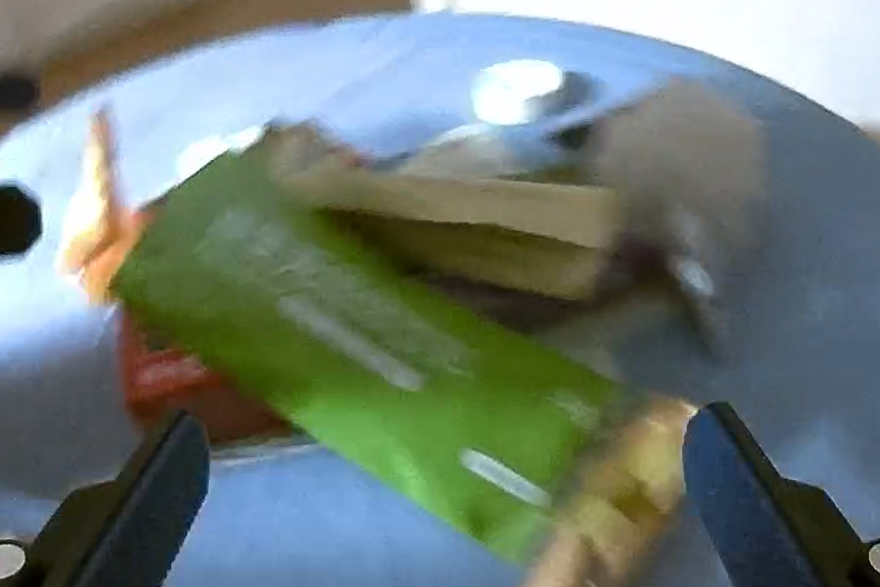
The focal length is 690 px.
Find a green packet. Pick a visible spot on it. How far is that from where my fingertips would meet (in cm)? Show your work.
Where the fingertips would meet: pixel (442, 435), depth ~ 12.9 cm
Green packet: pixel (461, 413), depth ~ 18.0 cm
Forward = object depth - fingertip depth = 18.0 - 12.9 = 5.1 cm
Right of the fingertips ~ 0.6 cm
Down from the fingertips ~ 0.8 cm
Distance = sqrt(forward**2 + right**2 + down**2) = sqrt(5.1**2 + 0.6**2 + 0.8**2) = 5.2 cm
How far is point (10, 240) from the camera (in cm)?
13.3
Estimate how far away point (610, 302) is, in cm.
25.1
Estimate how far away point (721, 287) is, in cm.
25.0
